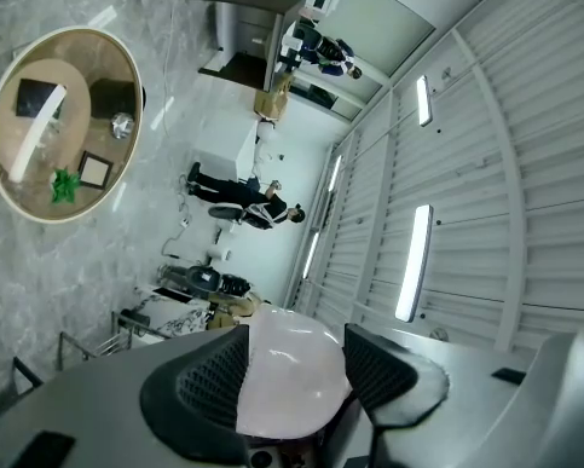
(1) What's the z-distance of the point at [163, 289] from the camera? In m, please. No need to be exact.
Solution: 1.92m.
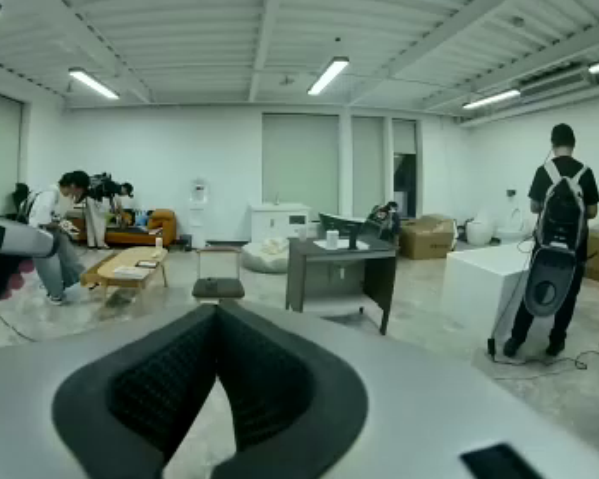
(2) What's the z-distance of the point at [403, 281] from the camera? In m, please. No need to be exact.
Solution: 3.66m.
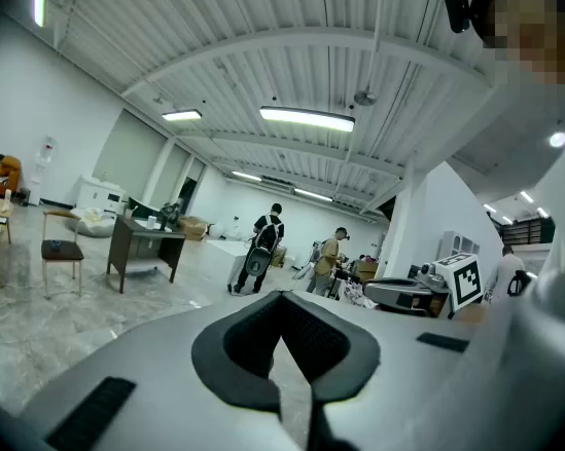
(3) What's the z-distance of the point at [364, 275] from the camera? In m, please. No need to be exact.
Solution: 2.98m.
